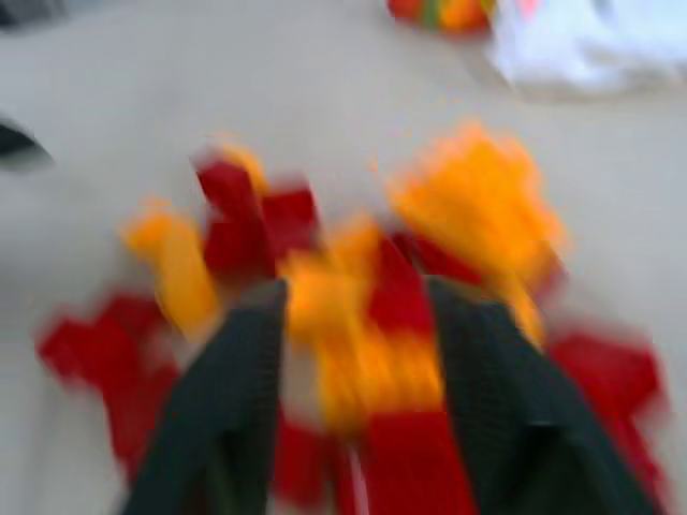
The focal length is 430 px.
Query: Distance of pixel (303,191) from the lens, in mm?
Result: approximately 221 millimeters
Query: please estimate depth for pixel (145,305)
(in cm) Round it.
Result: approximately 19 centimeters
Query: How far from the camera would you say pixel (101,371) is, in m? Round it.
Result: approximately 0.16 meters
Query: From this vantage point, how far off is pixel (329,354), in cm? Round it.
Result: approximately 16 centimeters
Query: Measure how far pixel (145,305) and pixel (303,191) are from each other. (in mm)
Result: approximately 94 millimeters
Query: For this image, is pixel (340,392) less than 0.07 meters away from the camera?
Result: no
